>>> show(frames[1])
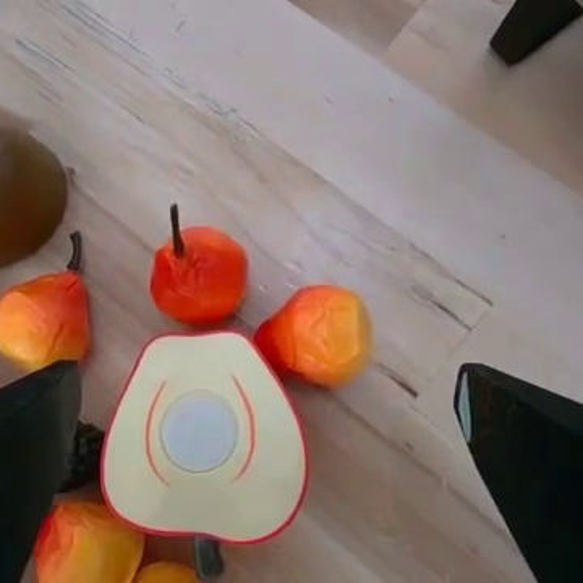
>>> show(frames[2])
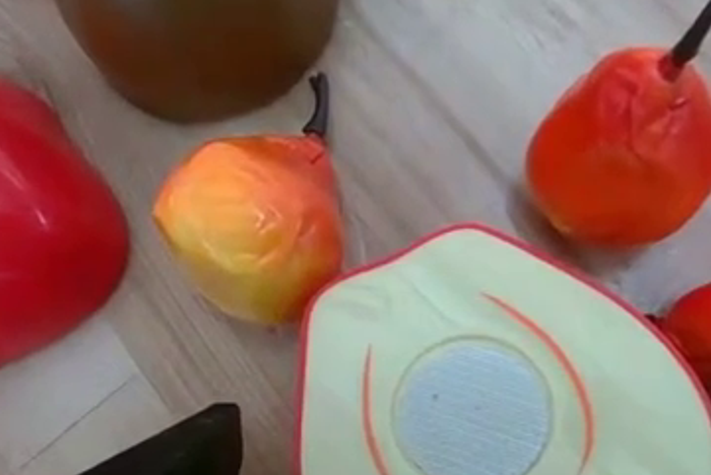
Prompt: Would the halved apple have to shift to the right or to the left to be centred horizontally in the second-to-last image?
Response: Right

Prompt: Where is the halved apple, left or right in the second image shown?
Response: Right

